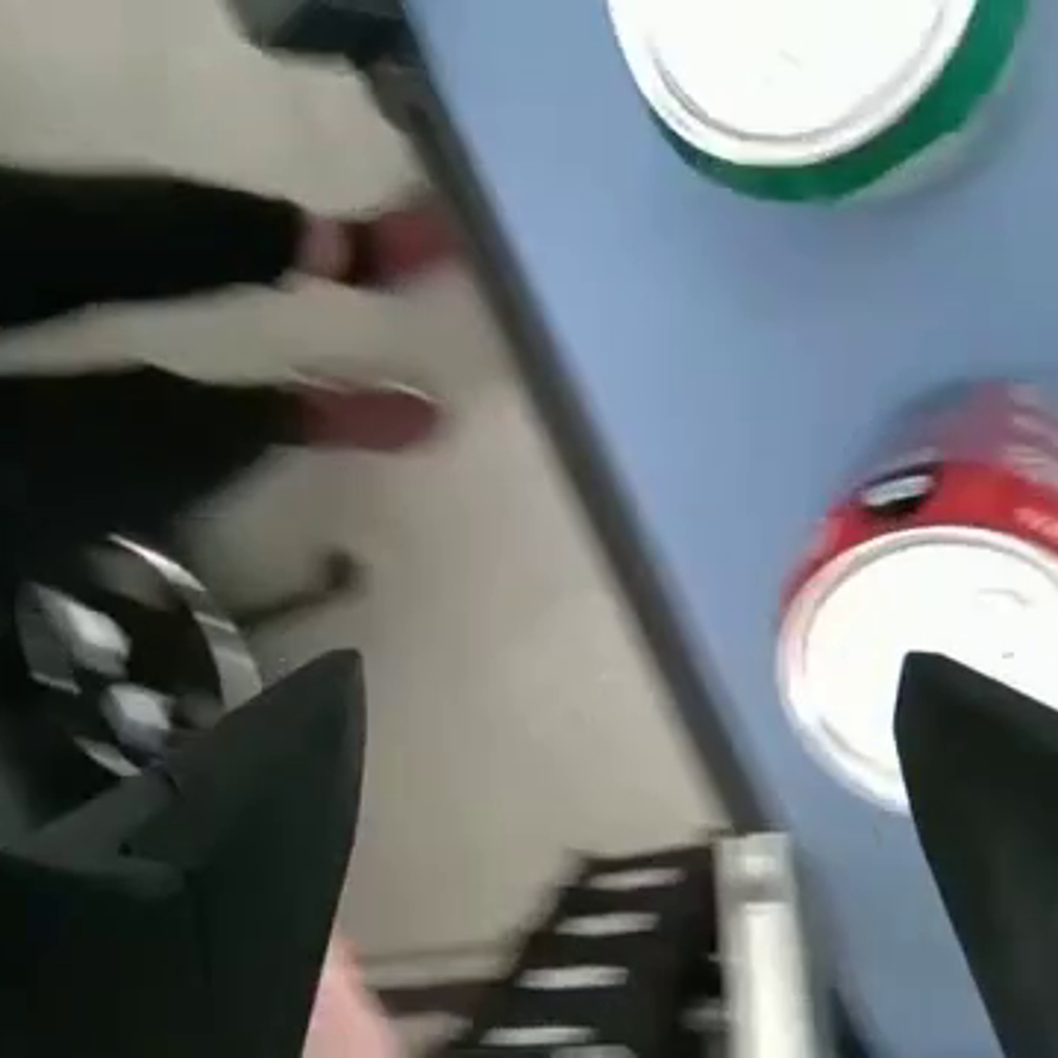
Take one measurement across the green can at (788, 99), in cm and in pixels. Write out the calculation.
Physical size ≈ 4.8 cm
Endpoints: (648, 99), (985, 99)
Apparent size = 985 - 648 = 337 px
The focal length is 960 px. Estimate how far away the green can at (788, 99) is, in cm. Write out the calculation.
Depth = focal length · physical size / apparent size = 960 · 4.8 / 337 = 13.7 cm
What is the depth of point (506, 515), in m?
1.27
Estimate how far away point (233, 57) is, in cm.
126.9
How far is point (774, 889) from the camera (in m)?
0.29
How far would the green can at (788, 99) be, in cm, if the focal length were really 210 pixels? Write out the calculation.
Depth = focal length · physical size / apparent size = 210 · 4.8 / 337 = 3.0 cm
